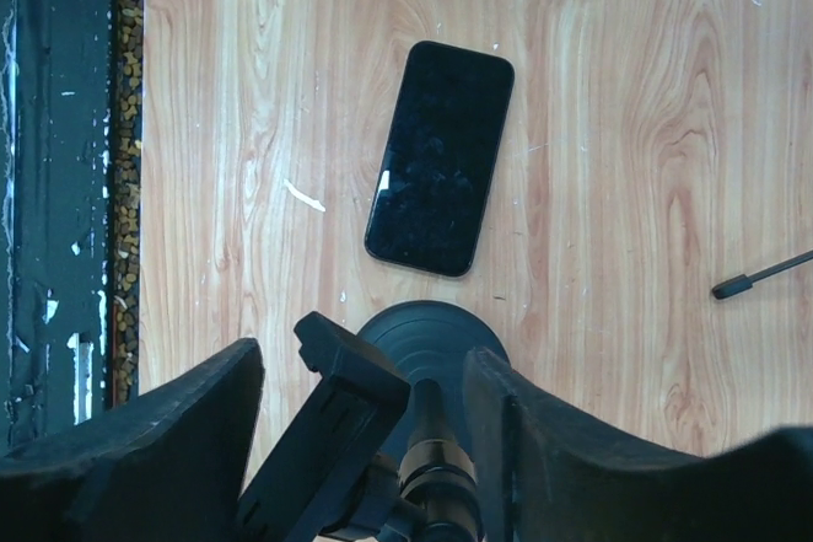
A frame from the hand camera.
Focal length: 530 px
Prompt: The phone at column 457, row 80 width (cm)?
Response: Probably around 7.1 centimeters.

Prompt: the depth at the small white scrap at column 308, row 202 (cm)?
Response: Somewhere near 35.1 centimeters.

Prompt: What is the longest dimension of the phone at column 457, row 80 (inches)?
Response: Best guess, 5.8 inches.

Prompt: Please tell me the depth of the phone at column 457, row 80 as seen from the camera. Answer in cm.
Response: About 34.3 centimeters from the camera.

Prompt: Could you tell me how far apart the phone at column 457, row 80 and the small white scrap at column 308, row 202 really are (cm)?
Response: It's about 12.6 centimeters.

